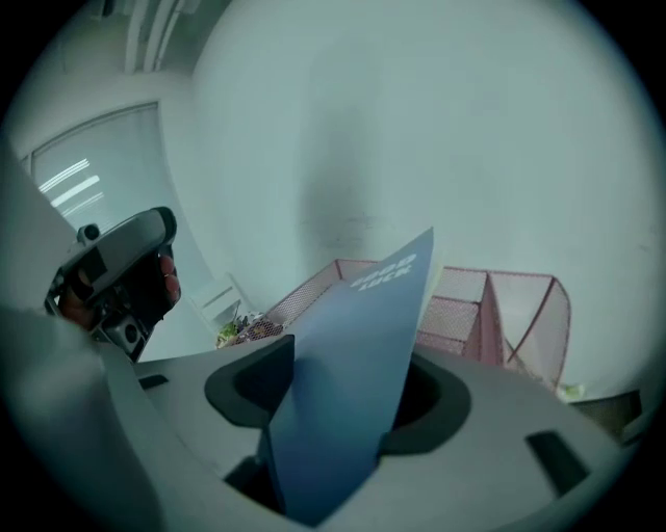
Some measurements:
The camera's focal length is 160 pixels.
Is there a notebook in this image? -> yep
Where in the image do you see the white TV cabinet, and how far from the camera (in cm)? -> not visible
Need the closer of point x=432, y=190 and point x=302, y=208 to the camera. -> point x=432, y=190
